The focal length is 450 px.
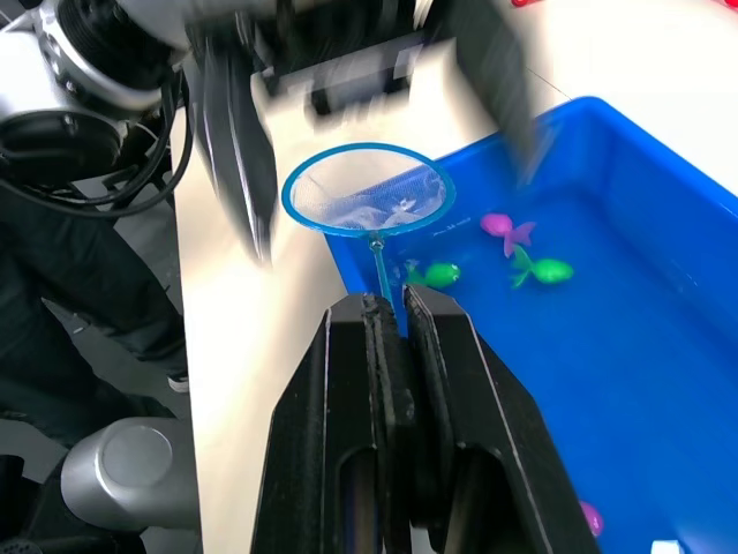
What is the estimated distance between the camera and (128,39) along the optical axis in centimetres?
21.9

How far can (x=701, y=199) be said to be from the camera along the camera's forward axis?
232 mm

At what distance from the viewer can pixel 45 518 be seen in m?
0.351

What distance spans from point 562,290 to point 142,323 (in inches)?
34.02

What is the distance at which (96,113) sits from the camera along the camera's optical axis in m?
0.245

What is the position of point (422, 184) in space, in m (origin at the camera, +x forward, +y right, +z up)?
(0.210, 0.025, 0.041)

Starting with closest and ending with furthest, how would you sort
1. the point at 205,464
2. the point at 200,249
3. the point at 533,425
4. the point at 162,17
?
1. the point at 533,425
2. the point at 162,17
3. the point at 205,464
4. the point at 200,249

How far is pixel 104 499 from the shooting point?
0.352 m

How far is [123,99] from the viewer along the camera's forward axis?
241 millimetres

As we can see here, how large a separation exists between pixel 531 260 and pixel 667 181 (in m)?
0.087

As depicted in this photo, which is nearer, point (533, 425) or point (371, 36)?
point (533, 425)

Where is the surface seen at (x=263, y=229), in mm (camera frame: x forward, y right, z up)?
(134, -31, 13)

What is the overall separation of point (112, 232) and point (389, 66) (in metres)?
0.880

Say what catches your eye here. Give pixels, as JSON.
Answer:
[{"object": "tub", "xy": [646, 381]}, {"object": "net", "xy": [367, 199]}]

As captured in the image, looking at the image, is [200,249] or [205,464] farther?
[200,249]

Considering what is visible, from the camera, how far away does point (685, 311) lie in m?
0.257

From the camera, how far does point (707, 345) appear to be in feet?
0.799

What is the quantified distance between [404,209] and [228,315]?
0.722ft
